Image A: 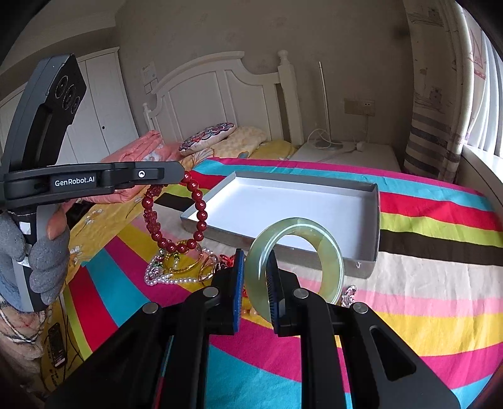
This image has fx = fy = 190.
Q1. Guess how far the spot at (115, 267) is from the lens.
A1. 277 millimeters

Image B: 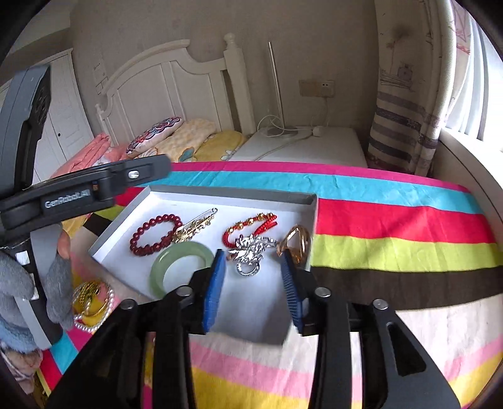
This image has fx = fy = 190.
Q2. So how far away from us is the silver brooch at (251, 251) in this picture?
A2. 194 millimeters

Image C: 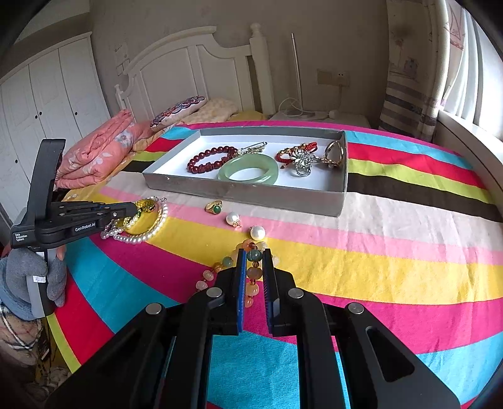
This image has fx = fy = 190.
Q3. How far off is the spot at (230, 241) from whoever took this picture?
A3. 186 millimeters

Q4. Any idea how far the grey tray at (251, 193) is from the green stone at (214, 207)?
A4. 44 millimeters

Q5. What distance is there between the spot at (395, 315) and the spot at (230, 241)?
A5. 164 millimeters

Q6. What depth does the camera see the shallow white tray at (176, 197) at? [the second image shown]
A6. 306 millimeters

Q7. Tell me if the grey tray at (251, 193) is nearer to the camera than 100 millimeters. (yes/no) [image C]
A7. no

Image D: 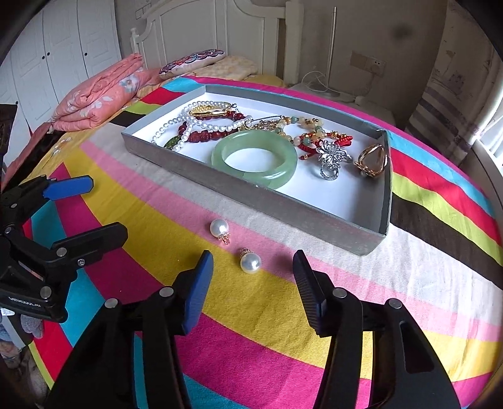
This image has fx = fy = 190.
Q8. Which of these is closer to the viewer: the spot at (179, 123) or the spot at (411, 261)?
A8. the spot at (411, 261)

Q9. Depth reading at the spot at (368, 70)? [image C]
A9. 677 millimeters

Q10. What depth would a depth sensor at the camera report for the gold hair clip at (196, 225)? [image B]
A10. 248 millimeters

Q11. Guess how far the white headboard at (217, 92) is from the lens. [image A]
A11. 1143 millimeters

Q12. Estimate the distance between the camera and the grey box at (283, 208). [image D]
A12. 132 millimeters

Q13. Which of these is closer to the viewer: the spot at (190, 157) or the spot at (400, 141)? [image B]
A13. the spot at (400, 141)

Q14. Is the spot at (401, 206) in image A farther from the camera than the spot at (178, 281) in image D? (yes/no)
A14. yes

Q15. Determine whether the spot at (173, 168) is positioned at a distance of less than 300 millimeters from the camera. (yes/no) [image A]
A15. yes

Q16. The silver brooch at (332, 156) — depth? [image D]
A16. 176 millimeters

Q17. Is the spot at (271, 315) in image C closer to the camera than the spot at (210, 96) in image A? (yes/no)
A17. yes

